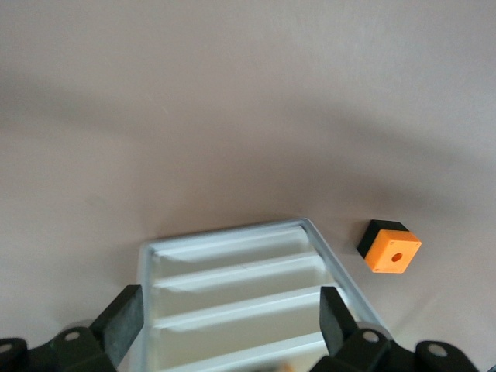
Can you estimate how wide the yellow button at (391, 252) actually is?
Answer: 8 centimetres
